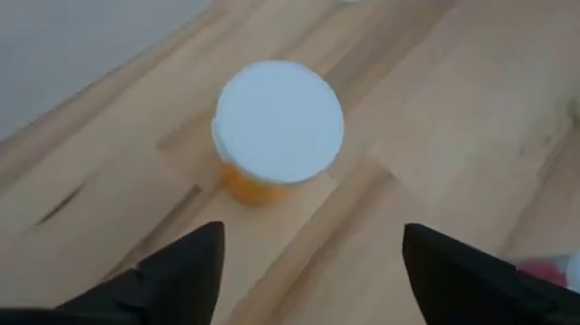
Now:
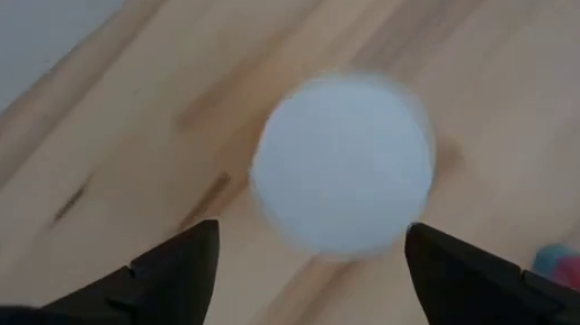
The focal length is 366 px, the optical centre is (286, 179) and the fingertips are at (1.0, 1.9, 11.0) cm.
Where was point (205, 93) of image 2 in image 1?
[183, 125]
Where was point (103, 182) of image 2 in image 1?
[89, 192]
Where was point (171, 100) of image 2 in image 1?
[156, 129]
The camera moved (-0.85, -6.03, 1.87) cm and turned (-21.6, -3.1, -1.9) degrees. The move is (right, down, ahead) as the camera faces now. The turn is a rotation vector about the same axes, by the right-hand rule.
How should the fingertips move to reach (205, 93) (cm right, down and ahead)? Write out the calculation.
Match in image 1: (183, 125)
Lens distortion: small
Corrected for the turn = (183, 125) rotated by (21.6, 3.1, 1.9) degrees = (196, -34)
Parallax in y = -34 - 93 = -127 px
Pixels from centre = -34 - 179 = -213 px
Depth = (focal length * move down - pixels from centre * move ahead) / parallax = (366 * (-6.03) - (-213) * 1.87) / (-127) = (-2206.98 - (-398.31)) / (-127) = -1808.67 / (-127) = 14.2 cm
Right of the camera = (x - centre x) * depth / focal length = (205 - 286) * 14.2 / 366 = -3.1 cm
Down from the camera = (y - centre y) * depth / focal length = (93 - 179) * 14.2 / 366 = -3.3 cm
From the fingertips = (right, down, depth) - fingertips = (-3.1, -3.3, 14.2) - (1.0, 1.9, 11.0) = (-4.1, -5.2, 3.2) cm
Would the fingertips close on that exact spot? no
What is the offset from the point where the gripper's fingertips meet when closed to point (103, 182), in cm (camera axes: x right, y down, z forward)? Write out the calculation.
Match in image 1: (89, 192)
Lens distortion: small
Corrected for the turn = (89, 192) rotated by (21.6, 3.1, 1.9) degrees = (105, 44)
Parallax in y = 44 - 182 = -138 px
Pixels from centre = 44 - 179 = -135 px
Depth = (focal length * move down - pixels from centre * move ahead) / parallax = (366 * (-6.03) - (-135) * 1.87) / (-138) = (-2206.98 - (-252.45)) / (-138) = -1954.53 / (-138) = 14.2 cm
Right of the camera = (x - centre x) * depth / focal length = (103 - 286) * 14.2 / 366 = -7.1 cm
Down from the camera = (y - centre y) * depth / focal length = (182 - 179) * 14.2 / 366 = 0.1 cm
From the fingertips = (right, down, depth) - fingertips = (-7.1, 0.1, 14.2) - (1.0, 1.9, 11.0) = (-8.1, -1.8, 3.2) cm
Would the fingertips close on that exact spot? no
